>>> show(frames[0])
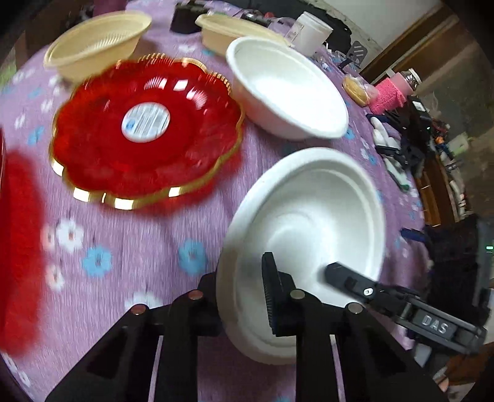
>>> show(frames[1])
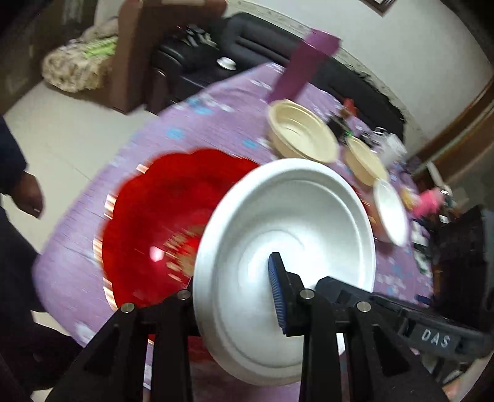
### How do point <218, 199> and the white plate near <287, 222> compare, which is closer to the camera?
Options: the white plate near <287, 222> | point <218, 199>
the white plate near <287, 222>

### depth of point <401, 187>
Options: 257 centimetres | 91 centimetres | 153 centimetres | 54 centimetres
54 centimetres

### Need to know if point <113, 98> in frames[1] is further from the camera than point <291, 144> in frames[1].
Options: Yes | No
Yes

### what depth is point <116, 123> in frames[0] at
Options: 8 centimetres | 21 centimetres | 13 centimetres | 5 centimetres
13 centimetres

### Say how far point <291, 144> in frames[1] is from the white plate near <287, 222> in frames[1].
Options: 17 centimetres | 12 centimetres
17 centimetres

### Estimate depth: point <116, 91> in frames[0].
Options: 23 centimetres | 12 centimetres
12 centimetres

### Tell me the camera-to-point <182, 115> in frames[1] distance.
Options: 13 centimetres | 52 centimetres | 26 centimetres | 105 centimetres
26 centimetres

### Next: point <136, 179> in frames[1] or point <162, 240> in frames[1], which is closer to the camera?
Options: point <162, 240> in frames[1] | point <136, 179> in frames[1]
point <136, 179> in frames[1]

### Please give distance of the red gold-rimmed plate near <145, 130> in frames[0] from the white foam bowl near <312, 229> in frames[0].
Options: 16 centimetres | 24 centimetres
16 centimetres

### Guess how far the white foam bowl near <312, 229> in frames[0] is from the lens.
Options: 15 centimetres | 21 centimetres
15 centimetres

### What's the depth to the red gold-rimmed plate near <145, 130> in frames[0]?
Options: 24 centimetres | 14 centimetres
14 centimetres

